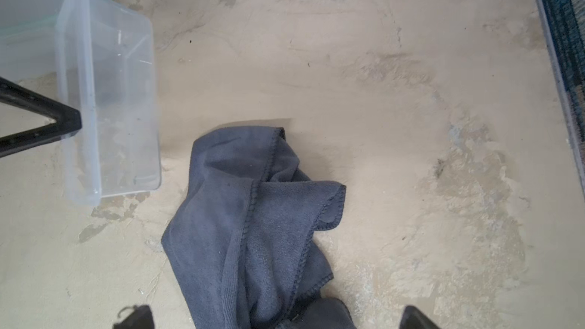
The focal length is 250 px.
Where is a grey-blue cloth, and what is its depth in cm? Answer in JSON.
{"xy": [250, 264], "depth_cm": 21.5}
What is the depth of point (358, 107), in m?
0.292
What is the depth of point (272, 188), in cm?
21.3
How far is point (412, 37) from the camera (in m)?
0.304
